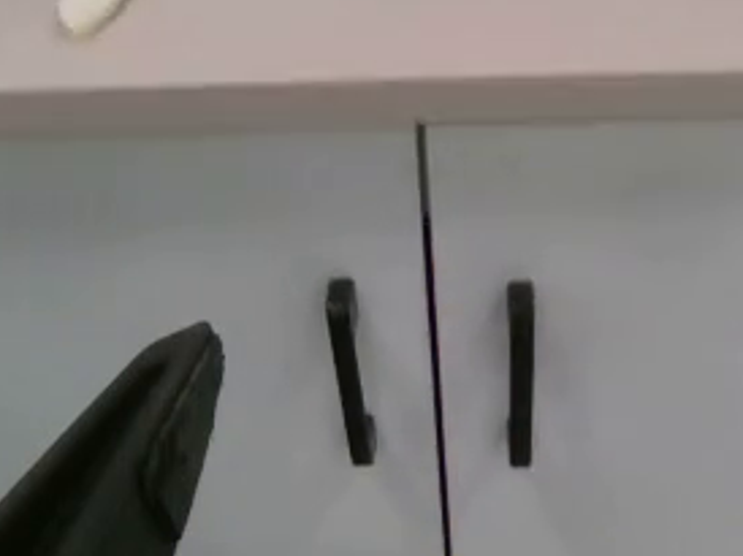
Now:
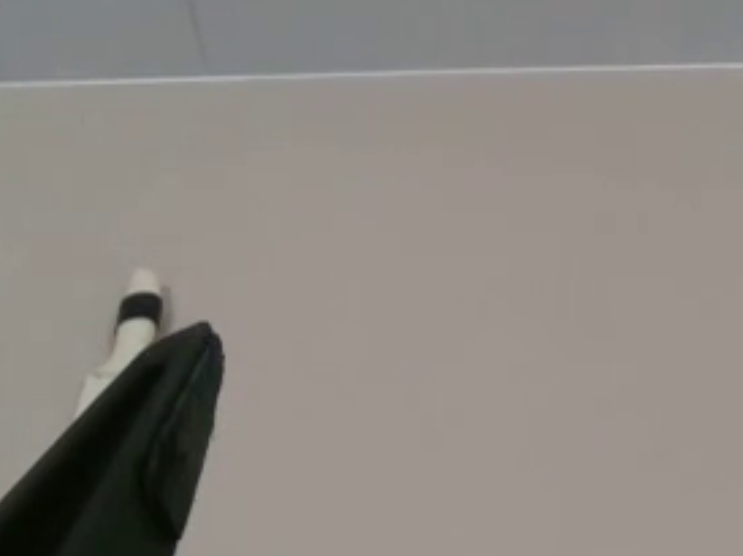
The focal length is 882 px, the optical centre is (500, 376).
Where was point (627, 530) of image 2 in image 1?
[628, 27]
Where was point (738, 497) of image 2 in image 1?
[738, 16]
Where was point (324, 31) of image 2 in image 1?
out of view
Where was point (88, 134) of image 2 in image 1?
out of view
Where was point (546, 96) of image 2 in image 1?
out of view
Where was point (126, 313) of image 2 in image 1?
out of view
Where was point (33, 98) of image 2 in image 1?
out of view
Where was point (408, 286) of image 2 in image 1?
out of view
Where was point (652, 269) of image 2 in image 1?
out of view
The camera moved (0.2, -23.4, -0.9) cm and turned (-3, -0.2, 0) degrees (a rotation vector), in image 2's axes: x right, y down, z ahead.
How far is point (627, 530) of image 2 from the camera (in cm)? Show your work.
In image 1: (628, 27)
Lens distortion: small
With the camera's turn undone = (628, 27) rotated by (3, 0.2, 0) degrees = (634, -28)
Disparity in y = -28 - 530 = -558 px
Pixels from centre = -28 - 376 = -404 px
Depth = (focal length * move down - pixels from centre * move ahead) / disparity = (882 * (-23.4) - (-404) * (-0.9)) / (-558) = (-20638.8 - 363.6) / (-558) = -21002.4 / (-558) = 37.6 cm
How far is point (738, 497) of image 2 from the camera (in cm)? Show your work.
In image 1: (738, 16)
Lens distortion: small
With the camera's turn undone = (738, 16) rotated by (3, 0.2, 0) degrees = (747, -39)
Disparity in y = -39 - 497 = -536 px
Pixels from centre = -39 - 376 = -415 px
Depth = (focal length * move down - pixels from centre * move ahead) / disparity = (882 * (-23.4) - (-415) * (-0.9)) / (-536) = (-20638.8 - 373.5) / (-536) = -21012.3 / (-536) = 39.2 cm
